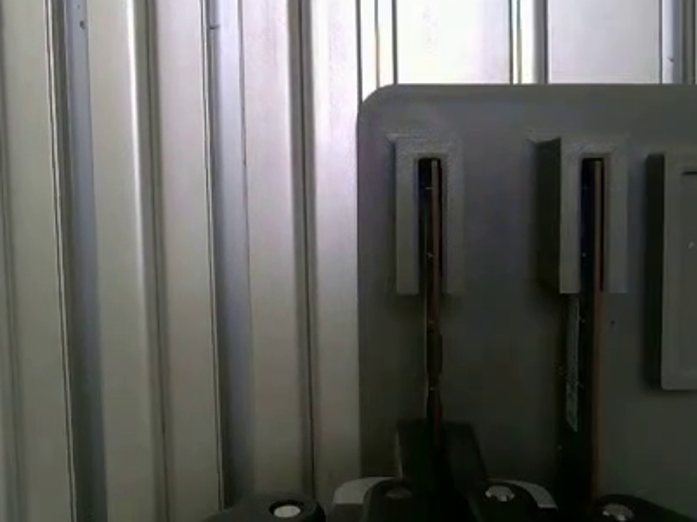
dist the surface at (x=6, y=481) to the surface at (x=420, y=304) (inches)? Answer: 4.7in
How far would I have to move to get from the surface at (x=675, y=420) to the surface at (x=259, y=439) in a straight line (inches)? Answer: 4.2in
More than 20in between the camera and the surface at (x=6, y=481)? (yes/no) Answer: No
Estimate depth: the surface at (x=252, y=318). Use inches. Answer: 7.1in
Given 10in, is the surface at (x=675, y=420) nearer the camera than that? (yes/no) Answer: Yes
